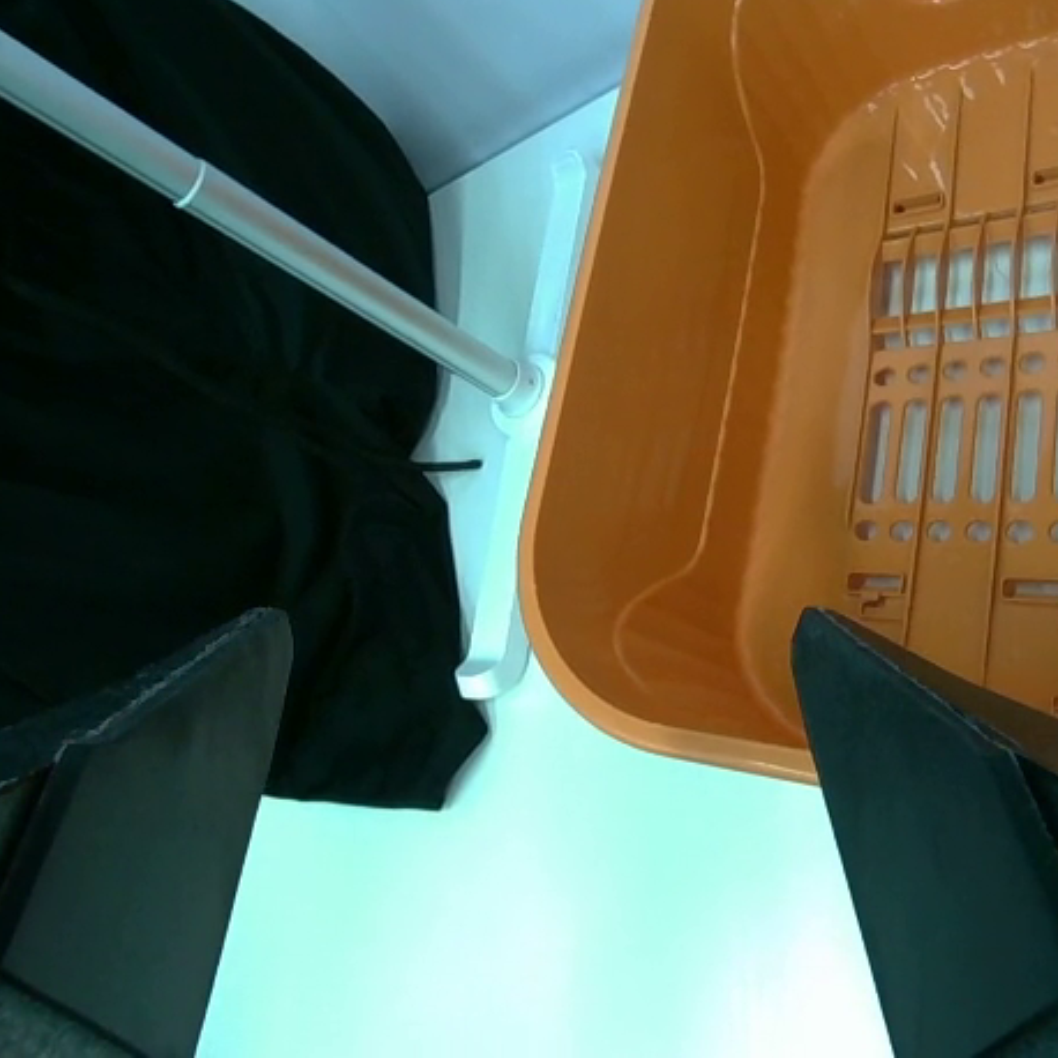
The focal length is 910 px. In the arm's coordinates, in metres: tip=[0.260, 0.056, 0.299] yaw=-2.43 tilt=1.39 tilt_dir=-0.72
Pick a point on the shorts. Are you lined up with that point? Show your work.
Shorts: pixel (100, 458)
Spot straight below the gripper: (974, 822)
Gap right in the image ≈ -0.350 m
Gap up in the image ≈ 0.194 m
Image right, in the arm's axes = (cos(yaw), sin(yaw)) = (cos(-2.43), sin(-2.43)) = (-0.757, -0.653)
Image up, in the arm's axes = (-sin(yaw), cos(yaw)) = (0.653, -0.757)
Move = gap right · image right + gap up · image up = -0.350 · (-0.757, -0.653) + 0.194 · (0.653, -0.757) = (0.392, 0.082) m
New position = tip + move = (0.260, 0.056) + (0.392, 0.082) = (0.652, 0.138) m
Length of the move = √(0.392² + 0.082²) = 0.400 m
Lined up (within 0.02 m)? 0.400 ≥ 0.02, so no
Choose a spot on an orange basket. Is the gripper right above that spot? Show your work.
Orange basket: pixel (724, 414)
Spot straight below the gripper: (974, 822)
Gap right in the image ≈ -0.058 m
Gap up in the image ≈ 0.179 m
Image right, in the arm's axes = (cos(yaw), sin(yaw)) = (cos(-2.43), sin(-2.43)) = (-0.757, -0.653)
Image up, in the arm's axes = (-sin(yaw), cos(yaw)) = (0.653, -0.757)
Move = gap right · image right + gap up · image up = -0.058 · (-0.757, -0.653) + 0.179 · (0.653, -0.757) = (0.161, -0.098) m
New position = tip + move = (0.260, 0.056) + (0.161, -0.098) = (0.421, -0.042) m
Length of the move = √(0.161² + (-0.098)²) = 0.188 m
Lined up (within 0.02 m)? 0.188 ≥ 0.02, so no
